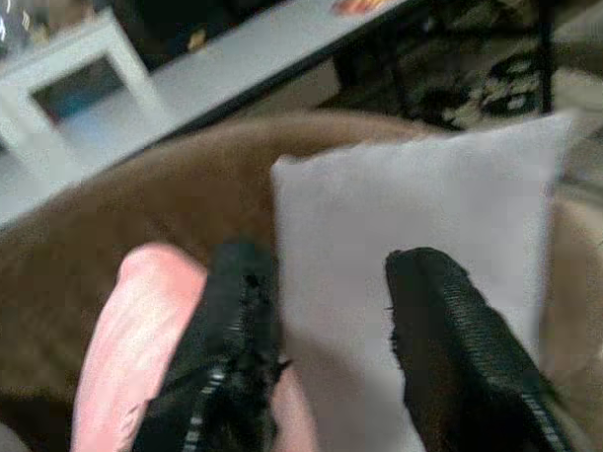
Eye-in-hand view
Comparing the surface at 132,74 with the surface at 160,227, the object at greater depth is the surface at 132,74.
In this image, the depth of the surface at 82,209 is roughly 49.5 cm.
Measured from the camera, the surface at 49,267 is 46.5 cm away.
